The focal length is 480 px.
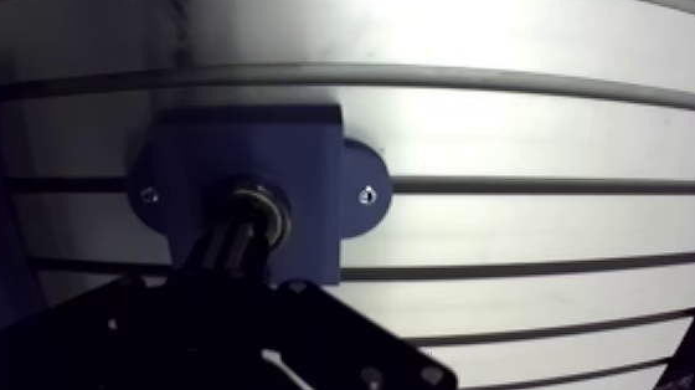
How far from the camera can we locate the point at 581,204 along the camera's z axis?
223 mm

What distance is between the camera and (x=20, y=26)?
16.7cm

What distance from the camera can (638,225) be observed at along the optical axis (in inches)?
9.13

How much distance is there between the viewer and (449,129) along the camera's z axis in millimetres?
202

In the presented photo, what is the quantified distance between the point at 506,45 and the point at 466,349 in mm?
174

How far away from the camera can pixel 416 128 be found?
7.92 inches

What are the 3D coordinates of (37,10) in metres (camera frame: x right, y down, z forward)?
(-0.135, -0.081, 0.165)

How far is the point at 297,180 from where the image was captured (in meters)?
0.18

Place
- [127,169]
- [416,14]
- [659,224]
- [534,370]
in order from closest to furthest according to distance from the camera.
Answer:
1. [416,14]
2. [127,169]
3. [659,224]
4. [534,370]

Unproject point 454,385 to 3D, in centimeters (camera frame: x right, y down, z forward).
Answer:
(2.3, 4.1, 9.5)

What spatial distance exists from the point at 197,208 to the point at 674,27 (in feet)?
0.78

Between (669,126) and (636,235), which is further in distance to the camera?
(636,235)

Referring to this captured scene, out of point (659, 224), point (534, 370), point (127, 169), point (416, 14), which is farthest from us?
point (534, 370)

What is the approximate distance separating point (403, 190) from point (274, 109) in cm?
7.0

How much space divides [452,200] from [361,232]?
0.149 ft

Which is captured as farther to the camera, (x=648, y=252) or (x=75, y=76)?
(x=648, y=252)

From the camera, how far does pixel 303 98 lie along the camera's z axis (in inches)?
7.56

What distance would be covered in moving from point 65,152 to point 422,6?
17.4 cm

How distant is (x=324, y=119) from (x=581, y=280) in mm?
178

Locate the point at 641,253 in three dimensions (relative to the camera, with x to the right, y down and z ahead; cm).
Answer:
(17.4, 3.5, 24.1)

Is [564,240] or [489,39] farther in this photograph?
[564,240]

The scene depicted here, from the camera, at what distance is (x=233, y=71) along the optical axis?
7.47 inches

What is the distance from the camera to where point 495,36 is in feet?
0.60
